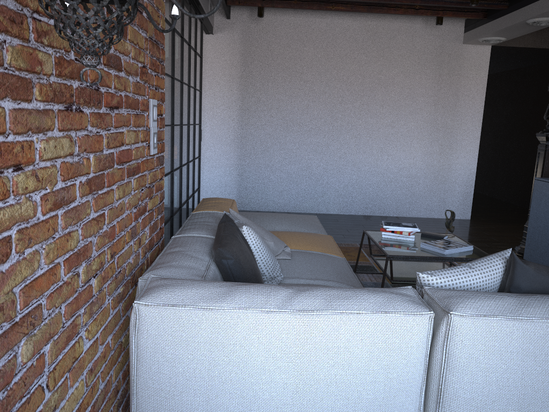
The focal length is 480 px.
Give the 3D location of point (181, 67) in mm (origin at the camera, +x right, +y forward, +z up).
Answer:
(-816, 4170, 1238)

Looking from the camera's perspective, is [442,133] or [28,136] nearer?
[28,136]

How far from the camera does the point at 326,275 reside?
271cm

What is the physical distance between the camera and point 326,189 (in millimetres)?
6766

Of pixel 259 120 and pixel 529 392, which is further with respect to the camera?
pixel 259 120

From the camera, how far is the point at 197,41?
510 cm

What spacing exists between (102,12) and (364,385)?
1.39 metres

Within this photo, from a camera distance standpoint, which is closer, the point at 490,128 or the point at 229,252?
the point at 229,252

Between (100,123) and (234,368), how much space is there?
0.91 metres

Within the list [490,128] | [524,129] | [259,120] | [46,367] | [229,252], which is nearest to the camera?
[46,367]

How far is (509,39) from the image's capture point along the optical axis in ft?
19.6

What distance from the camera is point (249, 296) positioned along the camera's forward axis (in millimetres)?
1647

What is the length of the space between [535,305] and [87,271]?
5.02ft

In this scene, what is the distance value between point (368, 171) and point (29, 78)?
236 inches

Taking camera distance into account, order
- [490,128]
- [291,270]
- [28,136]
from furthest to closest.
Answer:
1. [490,128]
2. [291,270]
3. [28,136]

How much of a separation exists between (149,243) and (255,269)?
529mm

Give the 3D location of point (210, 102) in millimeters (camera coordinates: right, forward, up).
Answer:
(-877, 6510, 1463)

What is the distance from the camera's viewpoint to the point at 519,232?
242 inches

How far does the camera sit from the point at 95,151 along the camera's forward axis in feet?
4.94

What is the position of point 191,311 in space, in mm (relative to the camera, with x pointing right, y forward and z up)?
(-277, 1582, -342)

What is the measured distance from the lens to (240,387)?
158 cm

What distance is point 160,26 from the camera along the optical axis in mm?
2373

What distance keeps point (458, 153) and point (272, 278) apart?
504 cm
